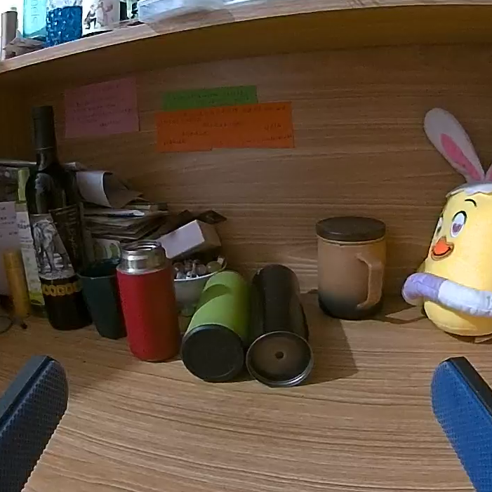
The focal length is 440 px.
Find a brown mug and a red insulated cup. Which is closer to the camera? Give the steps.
Brown mug: pixel (351, 245), depth: about 50.2 cm
Red insulated cup: pixel (148, 299), depth: about 44.4 cm
Depths: 44.4 < 50.2
Closer: red insulated cup
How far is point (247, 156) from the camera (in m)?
0.608
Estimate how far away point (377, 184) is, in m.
0.566
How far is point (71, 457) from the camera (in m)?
0.310
